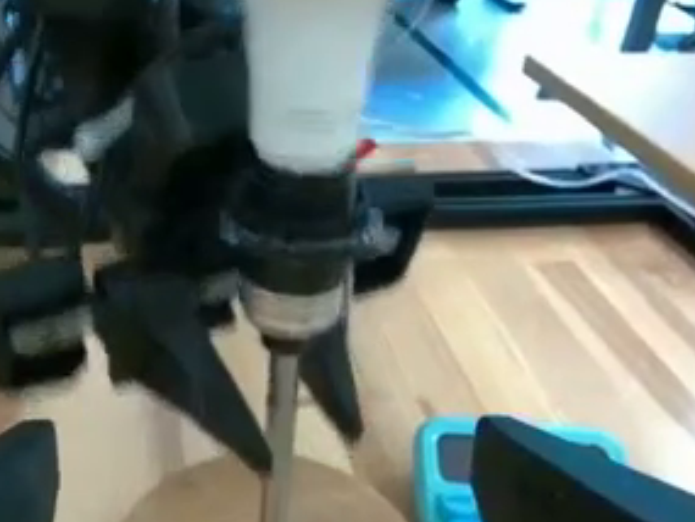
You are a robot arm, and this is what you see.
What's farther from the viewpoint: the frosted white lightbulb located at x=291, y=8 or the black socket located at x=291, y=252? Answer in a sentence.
Of the frosted white lightbulb located at x=291, y=8 and the black socket located at x=291, y=252, the more distant from the viewpoint is the black socket.

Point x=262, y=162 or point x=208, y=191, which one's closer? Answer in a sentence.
Of point x=208, y=191 and point x=262, y=162, nearest the camera position is point x=262, y=162.

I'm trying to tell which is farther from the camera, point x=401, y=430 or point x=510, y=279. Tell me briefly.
For point x=401, y=430 versus point x=510, y=279, the deeper object is point x=510, y=279.

